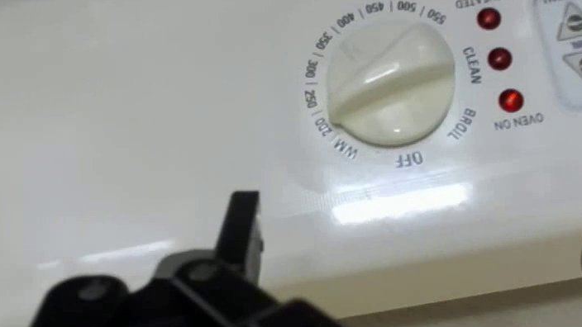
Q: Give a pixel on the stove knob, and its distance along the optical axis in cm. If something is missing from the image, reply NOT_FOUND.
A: x=392, y=85, 24.1 cm
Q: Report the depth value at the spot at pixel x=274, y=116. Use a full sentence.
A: In this image, the depth of the spot at pixel x=274, y=116 is roughly 25.4 cm.
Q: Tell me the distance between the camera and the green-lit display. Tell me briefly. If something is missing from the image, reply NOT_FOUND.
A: NOT_FOUND
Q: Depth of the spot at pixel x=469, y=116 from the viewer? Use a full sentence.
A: The distance from the camera to the spot at pixel x=469, y=116 comes out to 24.0 cm.
